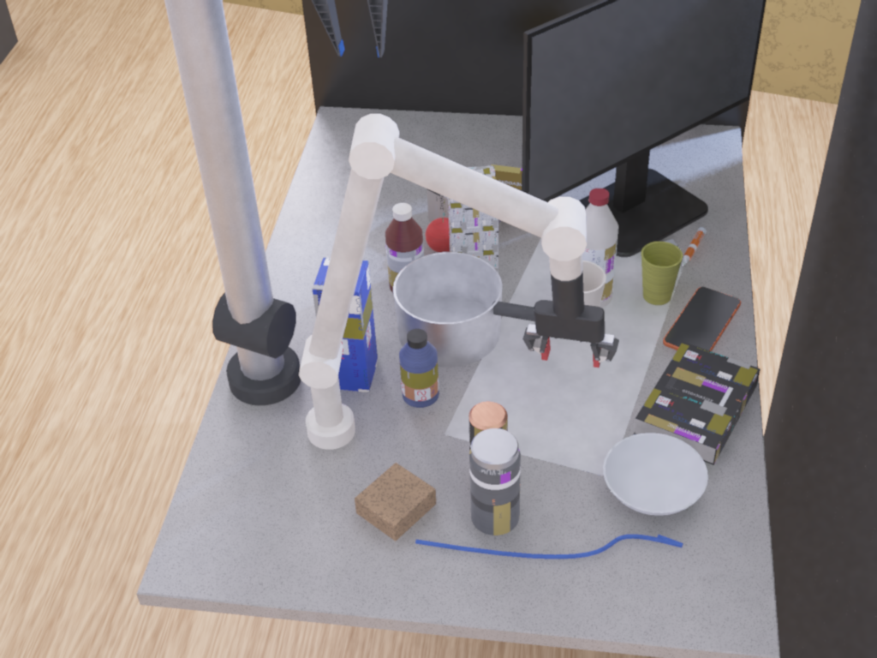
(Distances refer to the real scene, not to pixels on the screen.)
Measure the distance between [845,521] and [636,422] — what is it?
478 mm

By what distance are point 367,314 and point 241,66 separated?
2.809m

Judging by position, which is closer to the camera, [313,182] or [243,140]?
[243,140]

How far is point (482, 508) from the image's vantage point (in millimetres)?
1616

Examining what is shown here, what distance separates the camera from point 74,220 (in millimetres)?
3749

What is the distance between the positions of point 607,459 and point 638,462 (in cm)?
5.7

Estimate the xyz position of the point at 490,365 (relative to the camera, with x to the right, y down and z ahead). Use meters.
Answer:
(0.081, 0.057, 1.893)

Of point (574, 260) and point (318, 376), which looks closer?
point (574, 260)

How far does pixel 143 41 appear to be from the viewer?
4535 mm

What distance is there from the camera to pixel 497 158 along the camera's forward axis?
2.299m

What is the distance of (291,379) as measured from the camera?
184.3 cm

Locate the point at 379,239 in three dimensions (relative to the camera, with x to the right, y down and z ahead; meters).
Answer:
(-0.103, -0.158, 2.132)

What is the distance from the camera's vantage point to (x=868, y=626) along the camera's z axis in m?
1.794

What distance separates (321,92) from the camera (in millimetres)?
2425

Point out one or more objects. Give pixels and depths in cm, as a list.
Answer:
- bottle (402,242): 194.0 cm
- bowl (655,474): 171.9 cm

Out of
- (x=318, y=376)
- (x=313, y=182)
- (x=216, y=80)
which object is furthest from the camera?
(x=313, y=182)

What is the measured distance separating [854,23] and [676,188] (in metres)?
2.028

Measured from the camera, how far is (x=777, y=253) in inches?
138.53
